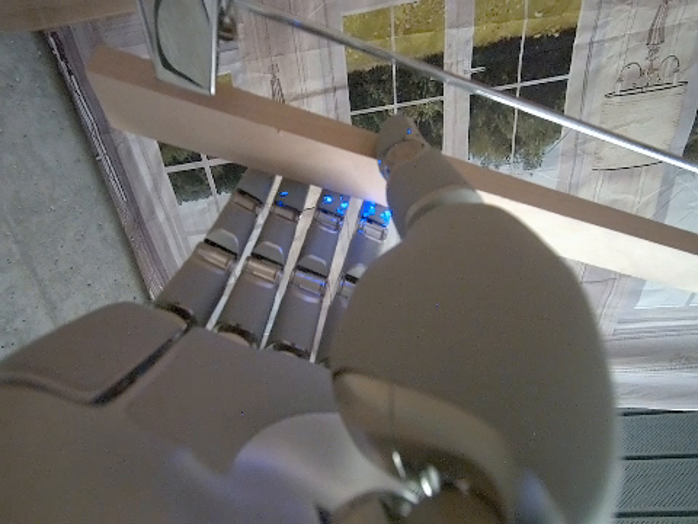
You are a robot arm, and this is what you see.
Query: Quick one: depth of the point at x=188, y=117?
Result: The camera is 11.9 centimetres from the point at x=188, y=117.
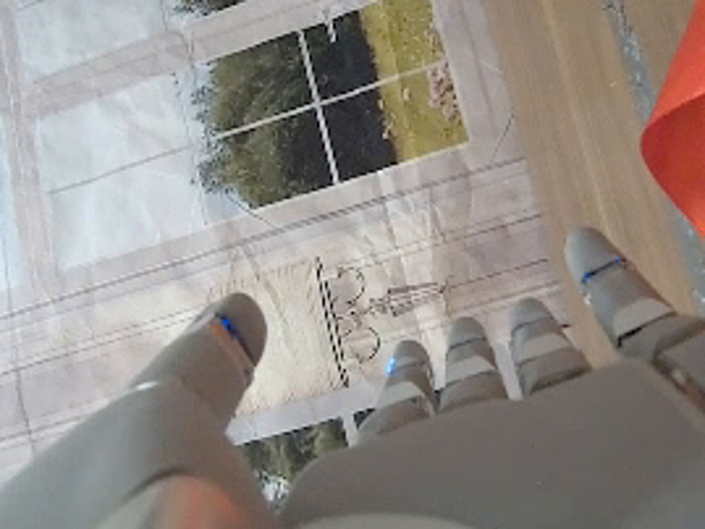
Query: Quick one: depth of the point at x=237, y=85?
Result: The camera is 56.6 centimetres from the point at x=237, y=85.
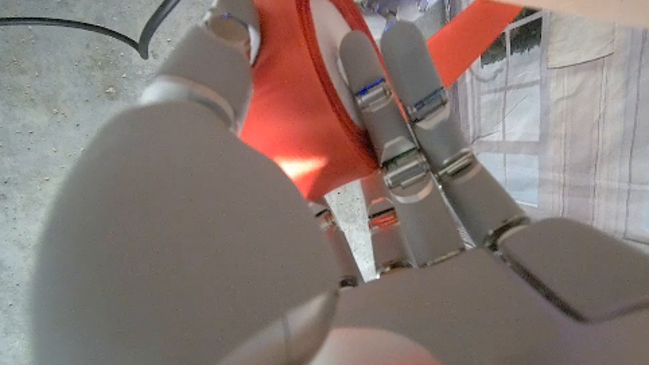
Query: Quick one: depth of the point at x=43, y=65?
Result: The camera is 64.1 centimetres from the point at x=43, y=65.
